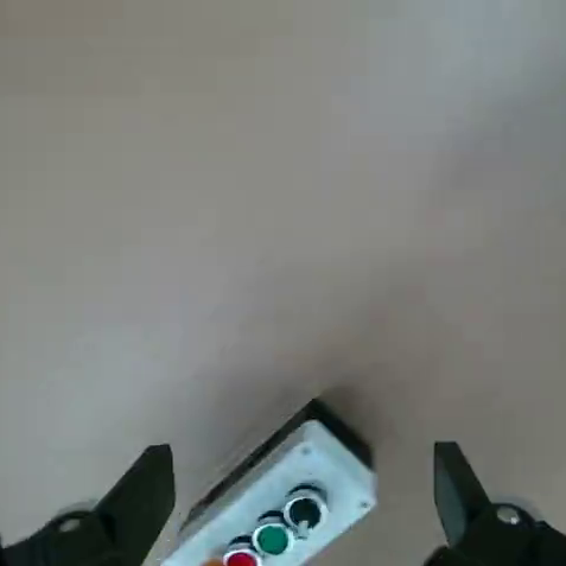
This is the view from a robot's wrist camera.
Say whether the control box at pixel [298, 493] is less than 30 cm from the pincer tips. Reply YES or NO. YES
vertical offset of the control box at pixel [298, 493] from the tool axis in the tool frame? down by 10.1 cm
